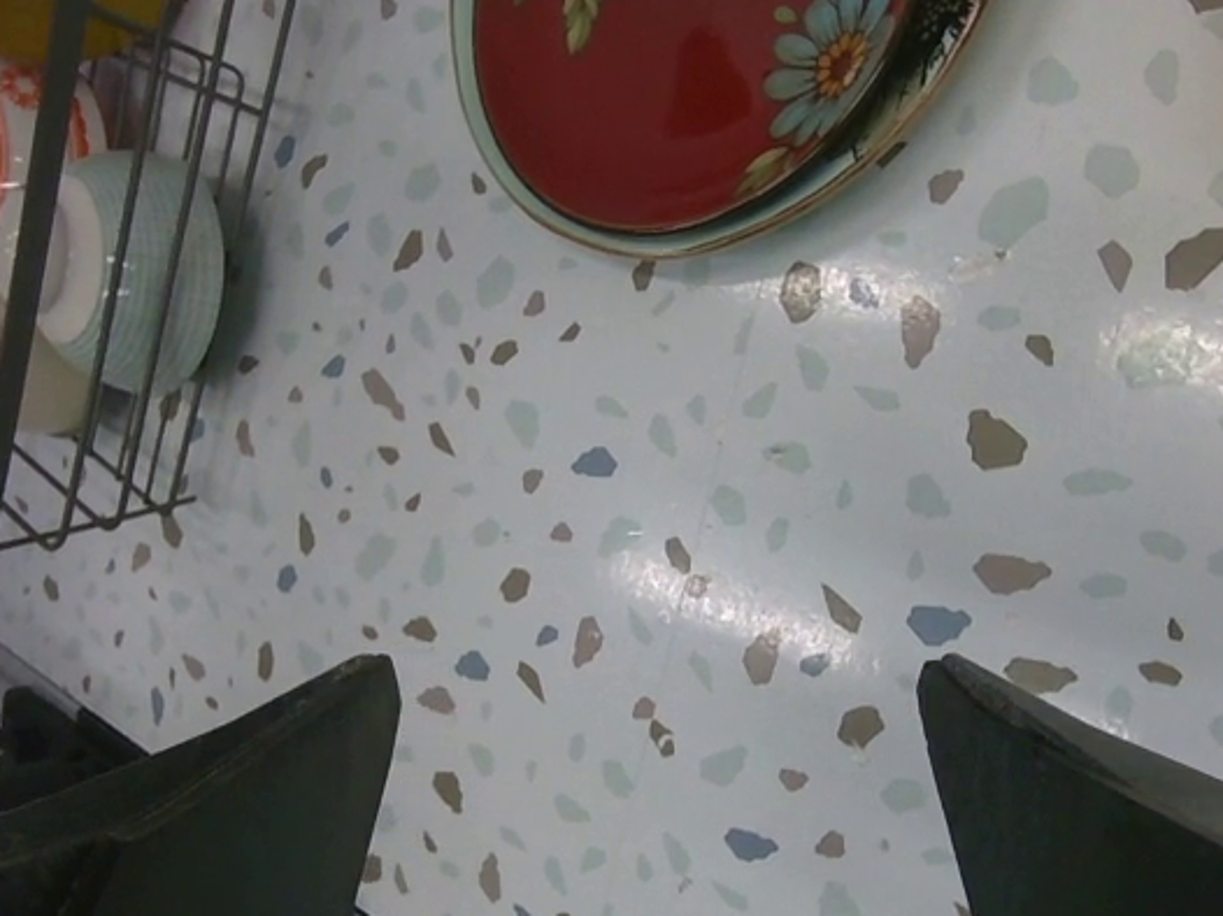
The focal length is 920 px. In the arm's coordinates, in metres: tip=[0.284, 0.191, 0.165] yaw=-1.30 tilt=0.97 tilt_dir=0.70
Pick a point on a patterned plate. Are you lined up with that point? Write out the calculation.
Patterned plate: pixel (889, 119)
Going straight down, the gripper lands at: (919, 609)
Gap right in the image ≈ -0.001 m
Gap up in the image ≈ 0.138 m
Image right, in the arm's axes = (cos(yaw), sin(yaw)) = (cos(-1.30), sin(-1.30)) = (0.267, -0.964)
Image up, in the arm's axes = (-sin(yaw), cos(yaw)) = (0.964, 0.267)
Move = gap right × image right + gap up × image up = -0.001 × (0.267, -0.964) + 0.138 × (0.964, 0.267) = (0.133, 0.038) m
New position = tip + move = (0.284, 0.191) + (0.133, 0.038) = (0.417, 0.229) m
Distance to move = √(0.133² + 0.038²) = 0.138 m
Lined up (within 0.02 m)? 0.138 ≥ 0.02, so no
